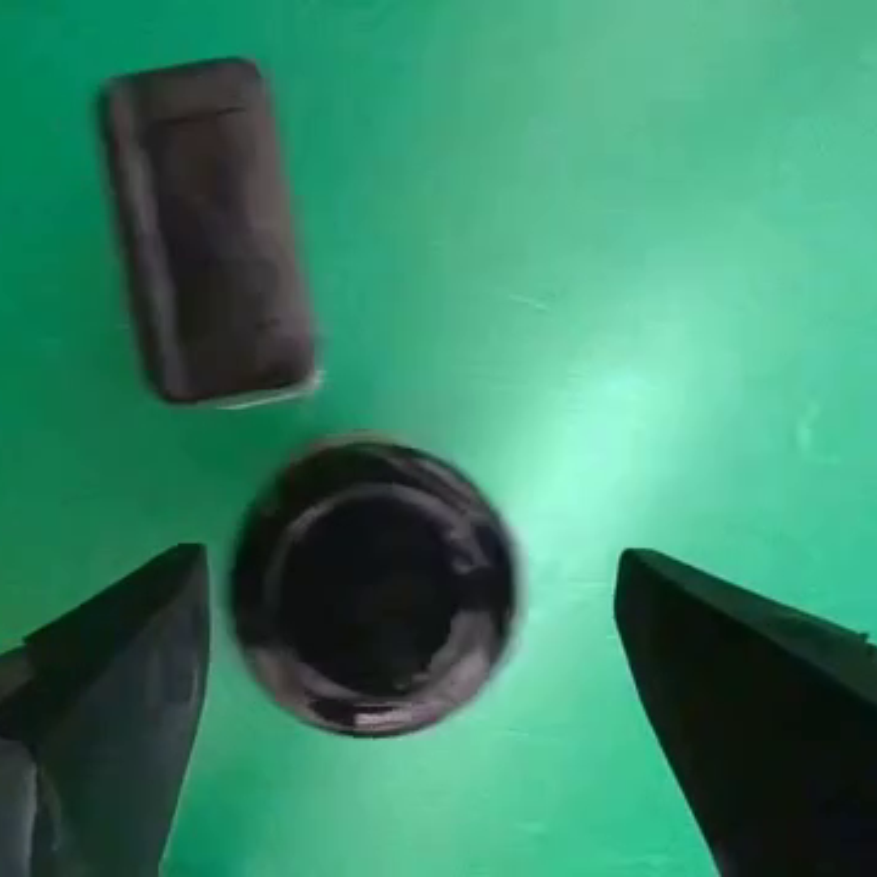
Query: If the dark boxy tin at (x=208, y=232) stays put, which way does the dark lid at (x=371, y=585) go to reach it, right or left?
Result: Left
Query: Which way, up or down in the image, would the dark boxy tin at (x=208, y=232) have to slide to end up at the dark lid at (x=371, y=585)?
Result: Down
